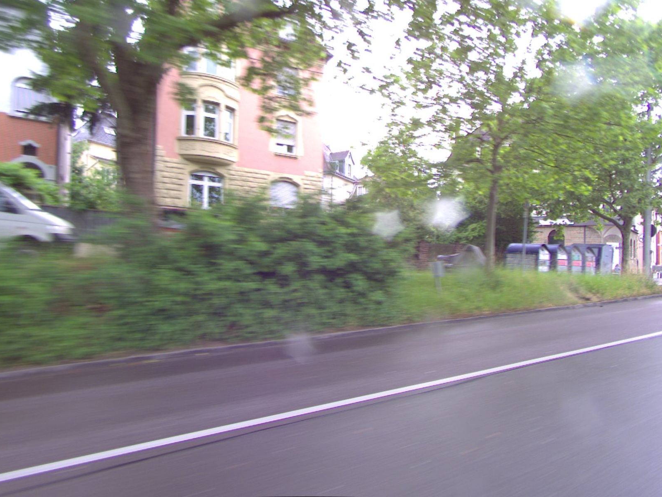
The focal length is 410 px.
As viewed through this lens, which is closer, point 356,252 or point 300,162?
point 356,252

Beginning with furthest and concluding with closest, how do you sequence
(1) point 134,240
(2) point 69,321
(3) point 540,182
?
(3) point 540,182
(1) point 134,240
(2) point 69,321

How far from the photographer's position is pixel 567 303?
13.3m

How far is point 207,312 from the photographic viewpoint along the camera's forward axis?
680cm

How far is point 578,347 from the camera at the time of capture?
7254 millimetres

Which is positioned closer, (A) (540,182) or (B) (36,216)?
(B) (36,216)

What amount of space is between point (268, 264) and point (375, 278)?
3083 millimetres

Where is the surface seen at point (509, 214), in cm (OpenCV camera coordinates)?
(1150, -212, 2702)

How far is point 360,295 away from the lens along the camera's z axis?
8.66 m

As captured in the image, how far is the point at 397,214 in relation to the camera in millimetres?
23956

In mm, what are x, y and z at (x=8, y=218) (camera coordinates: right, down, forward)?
(-6744, -616, 8173)

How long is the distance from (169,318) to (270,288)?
1.93 metres

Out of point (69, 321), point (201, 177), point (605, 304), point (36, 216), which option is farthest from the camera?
point (201, 177)

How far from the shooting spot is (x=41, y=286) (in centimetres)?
562

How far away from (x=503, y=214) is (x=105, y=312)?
26216 millimetres

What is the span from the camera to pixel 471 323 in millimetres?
9661

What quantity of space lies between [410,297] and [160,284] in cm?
590

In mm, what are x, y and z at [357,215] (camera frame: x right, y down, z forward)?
(539, -661, 8585)

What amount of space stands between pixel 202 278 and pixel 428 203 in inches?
869

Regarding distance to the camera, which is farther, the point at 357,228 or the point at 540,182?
the point at 540,182

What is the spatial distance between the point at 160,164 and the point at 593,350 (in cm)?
1877

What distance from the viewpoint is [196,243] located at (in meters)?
6.95

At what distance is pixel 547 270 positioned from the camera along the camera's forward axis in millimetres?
15202
